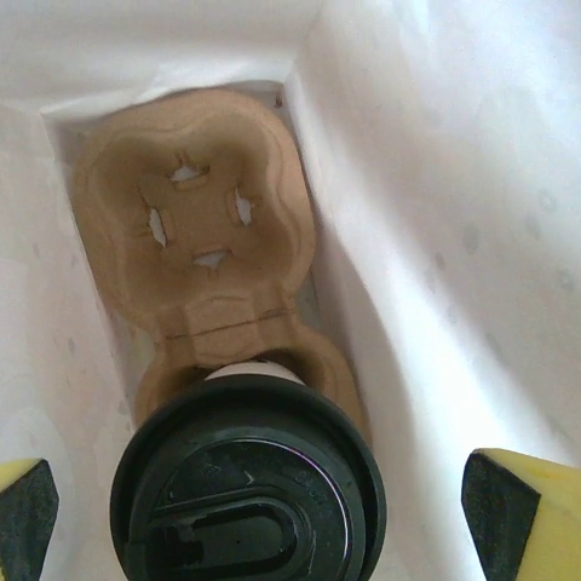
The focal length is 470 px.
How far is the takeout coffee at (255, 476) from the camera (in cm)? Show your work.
Actual span ≈ 8.2 cm
Opposite edges: (115, 476), (380, 476)
Span in the image = 380 − 115 = 265 px
Depth = focal length × actual span ÷ span in the image = 470 × 8.2 ÷ 265 = 14.5 cm
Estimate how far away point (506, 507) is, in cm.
7.8
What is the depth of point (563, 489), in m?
0.07
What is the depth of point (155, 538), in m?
0.14
